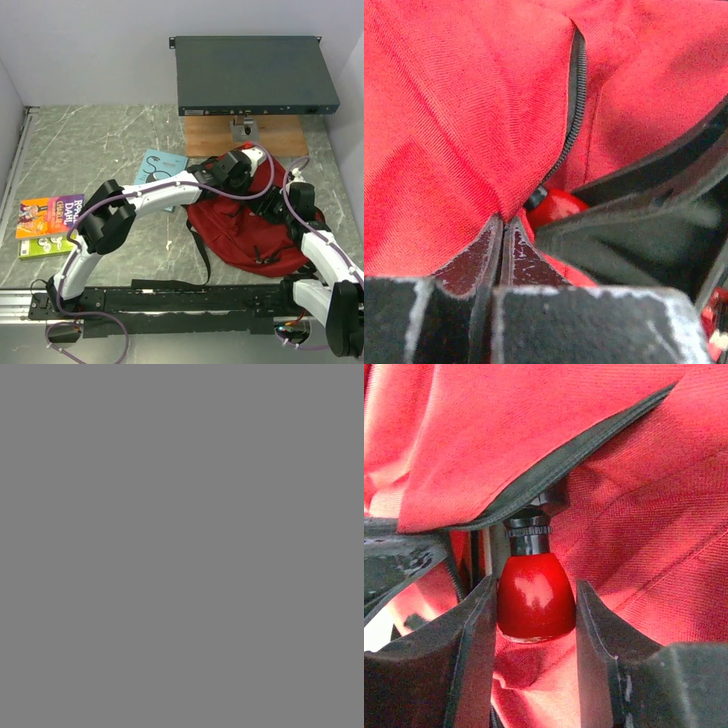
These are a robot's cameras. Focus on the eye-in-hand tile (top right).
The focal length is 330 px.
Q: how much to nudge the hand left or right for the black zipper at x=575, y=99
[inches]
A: That's 1.3 inches to the right.
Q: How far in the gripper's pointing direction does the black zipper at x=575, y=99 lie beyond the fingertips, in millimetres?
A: Roughly 51 millimetres.
